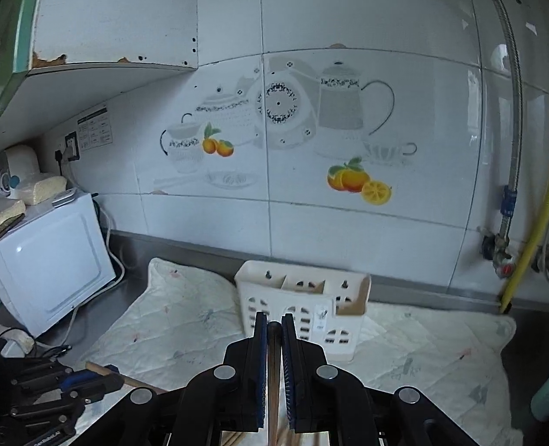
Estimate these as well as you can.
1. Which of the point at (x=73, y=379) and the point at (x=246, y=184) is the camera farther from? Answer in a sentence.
The point at (x=246, y=184) is further away.
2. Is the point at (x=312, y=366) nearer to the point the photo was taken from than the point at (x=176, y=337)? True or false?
True.
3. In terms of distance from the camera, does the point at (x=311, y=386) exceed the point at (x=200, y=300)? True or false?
False.
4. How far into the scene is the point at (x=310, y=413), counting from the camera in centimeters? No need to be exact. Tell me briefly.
About 6 cm.
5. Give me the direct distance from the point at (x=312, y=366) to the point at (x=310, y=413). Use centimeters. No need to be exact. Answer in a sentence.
It comes to 2 cm.
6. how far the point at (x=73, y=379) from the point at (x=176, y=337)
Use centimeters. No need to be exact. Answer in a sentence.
I get 30 cm.
